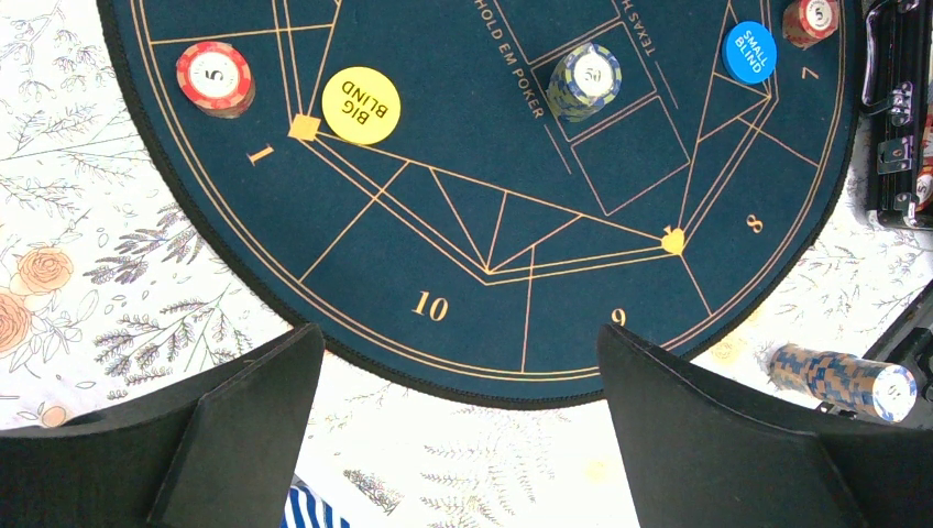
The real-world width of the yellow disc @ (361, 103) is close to 50 mm.
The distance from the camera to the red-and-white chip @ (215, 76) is 279 mm.
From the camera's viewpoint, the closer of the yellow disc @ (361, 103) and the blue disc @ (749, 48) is the yellow disc.
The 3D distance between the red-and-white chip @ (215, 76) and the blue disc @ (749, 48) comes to 402 mm.
